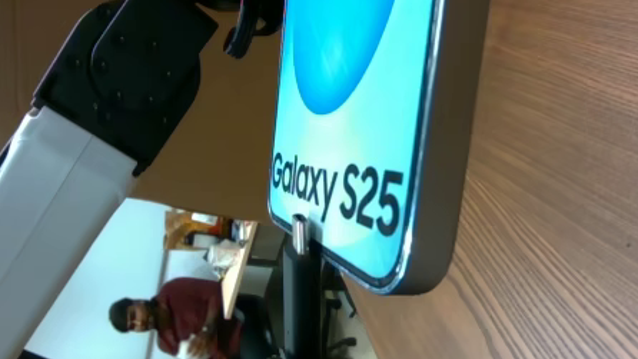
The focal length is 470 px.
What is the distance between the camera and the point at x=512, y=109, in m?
Close to 0.475 m.
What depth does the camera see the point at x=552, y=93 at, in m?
Estimated at 0.431 m.
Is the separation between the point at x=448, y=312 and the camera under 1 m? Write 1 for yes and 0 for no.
1
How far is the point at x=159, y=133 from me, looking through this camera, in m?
Looks like 0.218 m.
